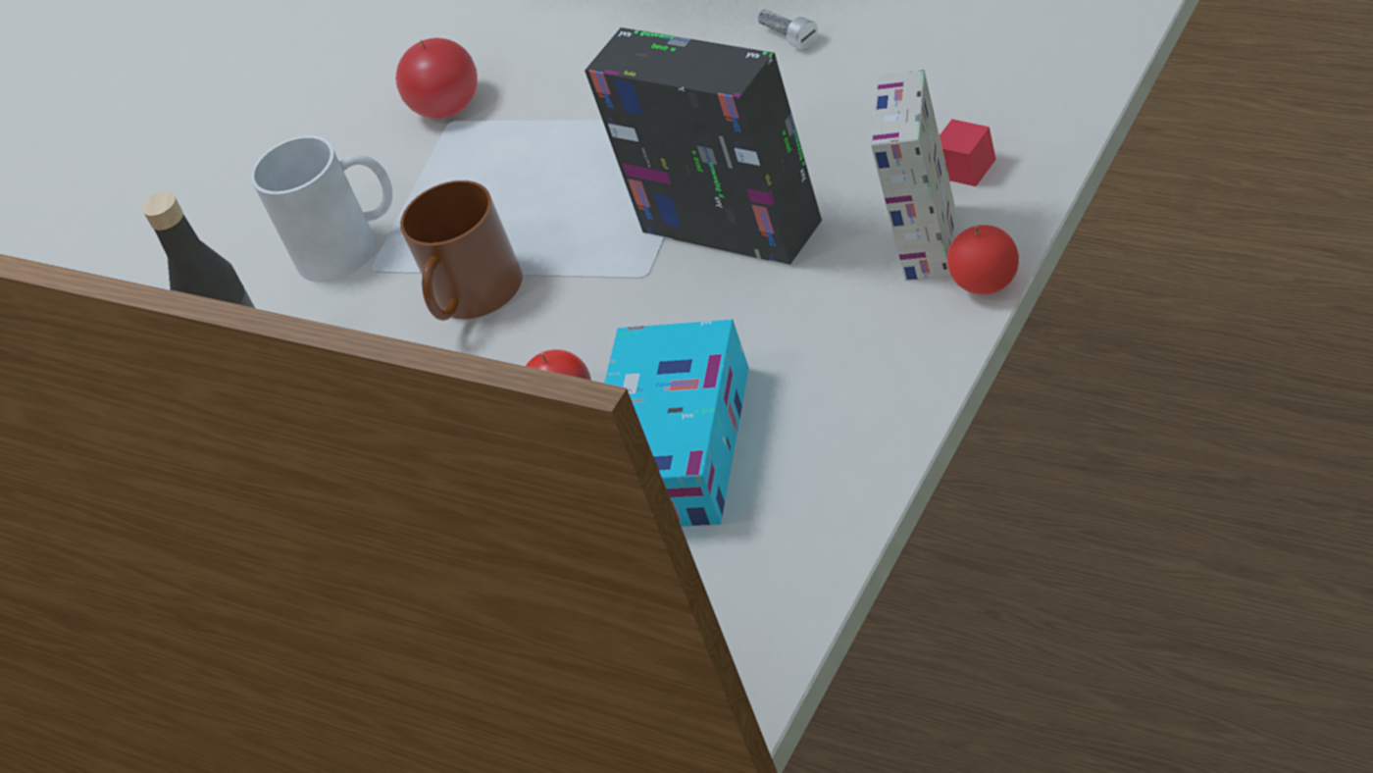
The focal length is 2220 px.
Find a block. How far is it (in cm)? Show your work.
Pixel: (967, 151)
Opposite edges: (962, 121), (975, 186)
Size in pixels = √((975 − 962)² + (186 − 121)²) = 66 px
Real size ≈ 6.0 cm
Distance = focal length × real size ÷ size in pixels = 2220 × 6.0 ÷ 66 = 201.8 cm
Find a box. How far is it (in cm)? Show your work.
Pixel: (913, 174)
Opposite edges: (890, 73), (935, 276)
Size in pixels = √((935 − 890)² + (276 − 73)²) = 208 px
Real size ≈ 17.9 cm
Distance = focal length × real size ÷ size in pixels = 2220 × 17.9 ÷ 208 = 191.0 cm
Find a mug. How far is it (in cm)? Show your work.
Pixel: (465, 261)
Opposite edges: (439, 185), (482, 315)
Size in pixels = √((482 − 439)² + (315 − 185)²) = 137 px
Real size ≈ 12.7 cm
Distance = focal length × real size ÷ size in pixels = 2220 × 12.7 ÷ 137 = 205.8 cm
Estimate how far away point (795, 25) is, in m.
2.172
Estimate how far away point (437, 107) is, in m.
2.221
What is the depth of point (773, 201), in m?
1.924
